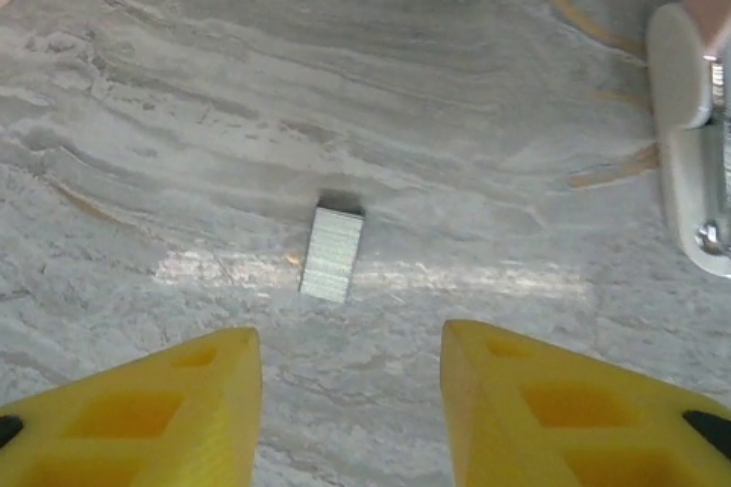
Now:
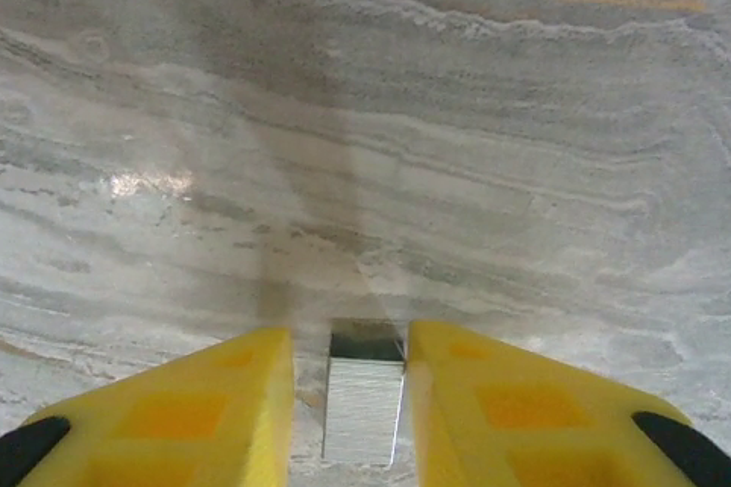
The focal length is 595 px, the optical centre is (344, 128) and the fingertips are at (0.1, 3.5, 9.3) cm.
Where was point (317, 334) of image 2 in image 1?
[296, 204]
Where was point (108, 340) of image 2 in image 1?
[162, 209]
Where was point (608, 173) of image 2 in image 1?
[470, 86]
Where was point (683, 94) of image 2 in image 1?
[508, 34]
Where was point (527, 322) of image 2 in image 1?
[432, 196]
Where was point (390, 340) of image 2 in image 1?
[344, 209]
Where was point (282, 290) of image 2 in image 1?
[274, 170]
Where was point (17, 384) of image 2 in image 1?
[101, 244]
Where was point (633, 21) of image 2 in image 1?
out of view
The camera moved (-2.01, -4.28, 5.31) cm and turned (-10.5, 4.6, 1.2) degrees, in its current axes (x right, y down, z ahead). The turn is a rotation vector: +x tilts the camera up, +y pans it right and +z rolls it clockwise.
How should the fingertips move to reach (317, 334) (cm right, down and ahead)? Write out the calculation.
In image 1: (296, 204)
Lens distortion: small
Without the rotation = (296, 204) rotated by (10.5, -4.6, -1.2) degrees = (248, 96)
Shift in y = 96 - 334 = -238 px
Pixels from centre = 96 - 128 = -32 px
Depth = (focal length * move down - pixels from centre * move ahead) / shift = (595 * (-4.28) - (-32) * 5.31) / (-238) = (-2546.6 - (-169.92)) / (-238) = -2376.68 / (-238) = 10.0 cm
Right of the camera = (x - centre x) * depth / focal length = (317 - 344) * 10.0 / 595 = -0.5 cm
Down from the camera = (y - centre y) * depth / focal length = (334 - 128) * 10.0 / 595 = 3.5 cm
Offset = (right, down, depth) - fingertips = (-0.5, 3.5, 10.0) - (0.1, 3.5, 9.3) = (-0.6, 0.0, 0.7) cm
Would the fingertips close on that exact spot? maybe
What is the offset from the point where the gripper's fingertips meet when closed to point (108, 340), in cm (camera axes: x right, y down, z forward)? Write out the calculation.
In image 1: (162, 209)
Lens distortion: small
Without the rotation = (162, 209) rotated by (10.5, -4.6, -1.2) degrees = (111, 104)
Shift in y = 104 - 340 = -236 px
Pixels from centre = 104 - 128 = -24 px
Depth = (focal length * move down - pixels from centre * move ahead) / shift = (595 * (-4.28) - (-24) * 5.31) / (-236) = (-2546.6 - (-127.44)) / (-236) = -2419.16 / (-236) = 10.3 cm
Right of the camera = (x - centre x) * depth / focal length = (108 - 344) * 10.3 / 595 = -4.1 cm
Down from the camera = (y - centre y) * depth / focal length = (340 - 128) * 10.3 / 595 = 3.7 cm
Offset = (right, down, depth) - fingertips = (-4.1, 3.7, 10.3) - (0.1, 3.5, 9.3) = (-4.2, 0.2, 1.0) cm
Would the fingertips close on that exact spot? maybe
